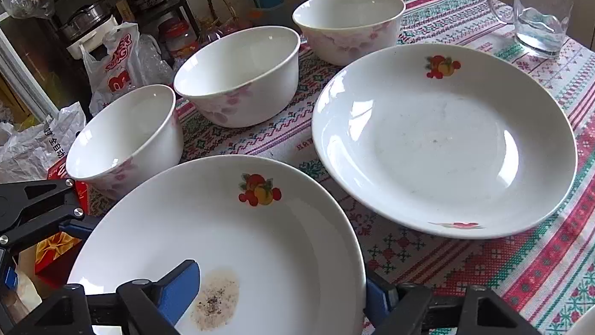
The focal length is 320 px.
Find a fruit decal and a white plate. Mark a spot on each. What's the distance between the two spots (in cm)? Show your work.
Fruit decal: at (257, 191), depth ≈ 18.1 cm
White plate: at (470, 152), depth ≈ 19.1 cm
Difference across the image ≈ 14.9 cm
Depth difference = 19.1 − 18.1 = 1.0 cm
Distance = √(difference across the image² + depth difference²) = √(14.9² + 1.0²) = 14.9 cm
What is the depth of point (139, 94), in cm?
27.0
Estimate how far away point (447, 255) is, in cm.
15.7
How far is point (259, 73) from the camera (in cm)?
28.9
